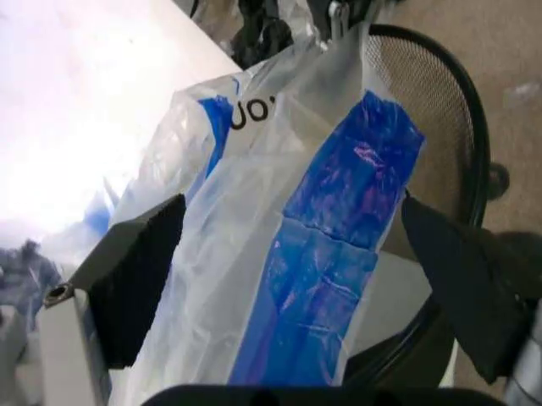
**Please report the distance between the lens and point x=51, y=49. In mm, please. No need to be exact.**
417

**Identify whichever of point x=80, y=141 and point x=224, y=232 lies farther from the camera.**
point x=80, y=141

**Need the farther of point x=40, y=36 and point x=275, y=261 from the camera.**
point x=40, y=36

